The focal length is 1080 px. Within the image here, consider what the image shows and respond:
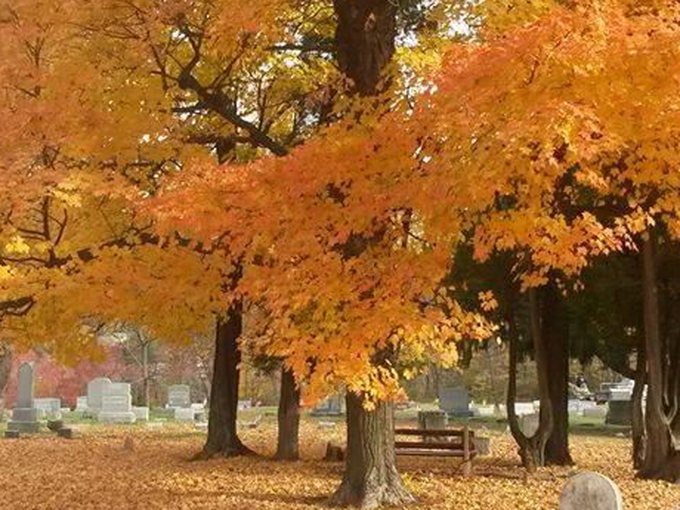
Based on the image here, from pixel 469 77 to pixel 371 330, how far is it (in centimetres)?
287

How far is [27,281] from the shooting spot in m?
15.6

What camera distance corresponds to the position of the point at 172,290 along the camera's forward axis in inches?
595

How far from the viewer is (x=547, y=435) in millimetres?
19664

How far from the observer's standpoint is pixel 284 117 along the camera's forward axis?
70.1 ft

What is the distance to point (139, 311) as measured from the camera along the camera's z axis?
1575 cm

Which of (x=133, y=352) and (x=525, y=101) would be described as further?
(x=133, y=352)

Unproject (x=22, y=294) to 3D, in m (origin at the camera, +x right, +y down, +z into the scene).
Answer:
(-4.76, 0.59, 15.87)

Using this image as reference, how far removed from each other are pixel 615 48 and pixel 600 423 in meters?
26.5

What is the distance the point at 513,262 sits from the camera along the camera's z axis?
19.2 metres

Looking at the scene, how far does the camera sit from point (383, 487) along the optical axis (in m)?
14.4

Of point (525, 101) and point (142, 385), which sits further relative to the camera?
point (142, 385)

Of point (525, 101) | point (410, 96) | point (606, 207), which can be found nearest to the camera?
point (525, 101)

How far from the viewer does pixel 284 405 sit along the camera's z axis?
21.1 metres

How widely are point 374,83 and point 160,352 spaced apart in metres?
39.0

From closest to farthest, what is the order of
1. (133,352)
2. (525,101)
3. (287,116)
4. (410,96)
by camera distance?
1. (525,101)
2. (410,96)
3. (287,116)
4. (133,352)

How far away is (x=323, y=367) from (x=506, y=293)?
8600 millimetres

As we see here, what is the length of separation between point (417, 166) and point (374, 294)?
1495 millimetres

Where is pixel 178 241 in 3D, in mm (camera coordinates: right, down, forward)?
(-2493, -207, 16527)

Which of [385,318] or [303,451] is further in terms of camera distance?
[303,451]

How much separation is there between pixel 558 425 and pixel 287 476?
5.49 m

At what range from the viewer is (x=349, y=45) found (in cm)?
1489

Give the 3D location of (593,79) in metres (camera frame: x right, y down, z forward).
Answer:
(2.49, -1.73, 11.10)
